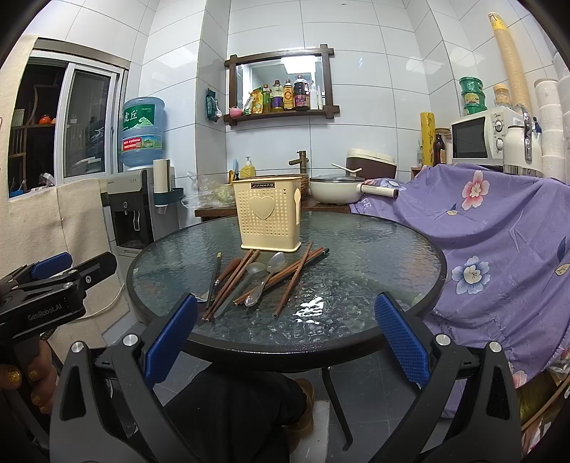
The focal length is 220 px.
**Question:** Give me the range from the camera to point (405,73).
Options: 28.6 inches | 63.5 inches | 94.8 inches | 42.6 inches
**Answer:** 42.6 inches

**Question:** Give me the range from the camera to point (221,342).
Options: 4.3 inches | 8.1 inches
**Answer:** 8.1 inches

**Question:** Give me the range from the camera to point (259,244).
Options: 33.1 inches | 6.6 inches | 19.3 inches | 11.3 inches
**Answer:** 19.3 inches

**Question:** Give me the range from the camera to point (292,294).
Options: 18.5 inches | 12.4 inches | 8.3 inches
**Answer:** 12.4 inches

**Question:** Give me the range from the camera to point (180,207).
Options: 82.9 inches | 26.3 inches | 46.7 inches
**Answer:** 46.7 inches

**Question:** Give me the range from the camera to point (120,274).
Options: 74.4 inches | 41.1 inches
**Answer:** 41.1 inches

